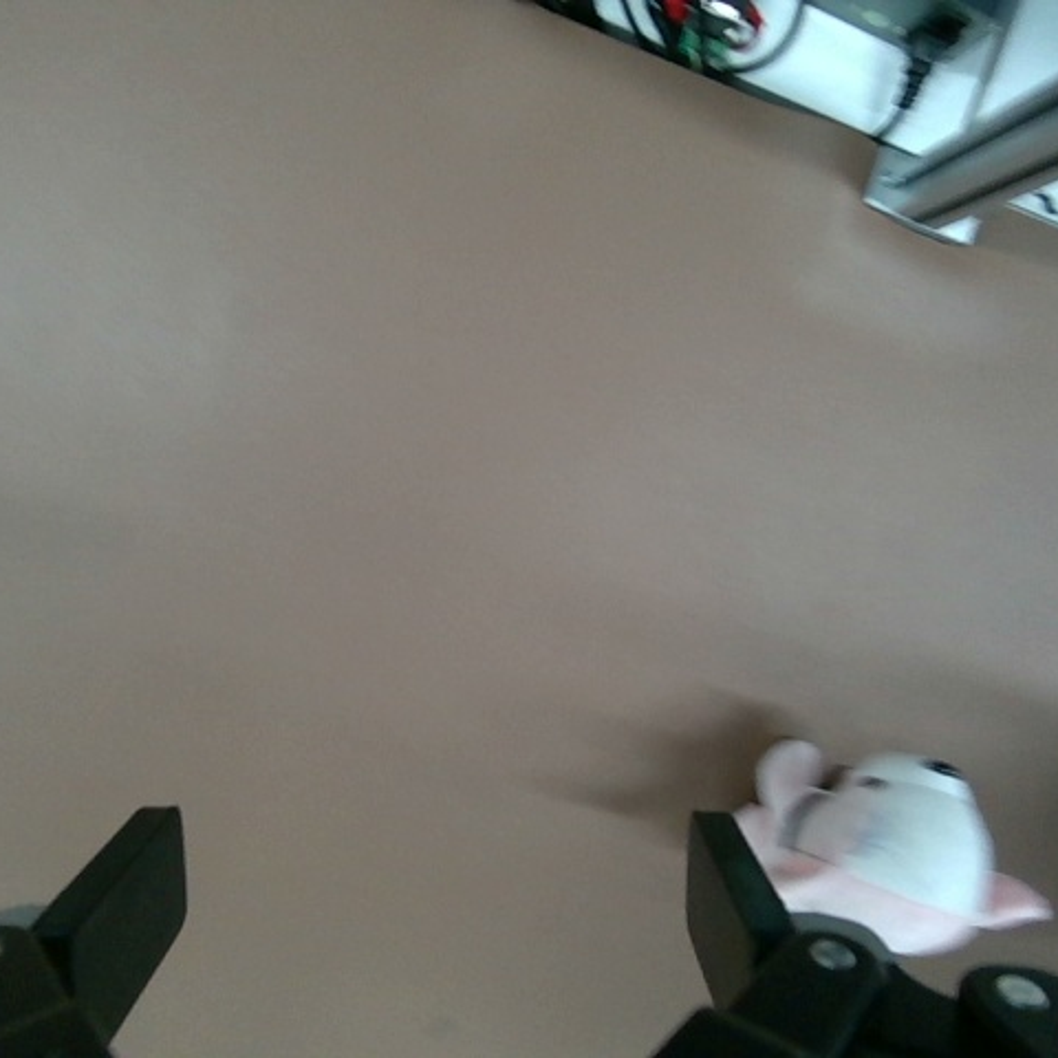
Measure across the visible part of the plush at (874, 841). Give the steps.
Actual span ≈ 15.4 cm
Opposite edges: (808, 742), (946, 950)
Span in the image = sqrt((946 - 808)^2 + (950 - 742)^2) = 250 px
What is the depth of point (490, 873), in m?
0.597
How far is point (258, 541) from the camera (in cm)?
55.8
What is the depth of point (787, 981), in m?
0.099
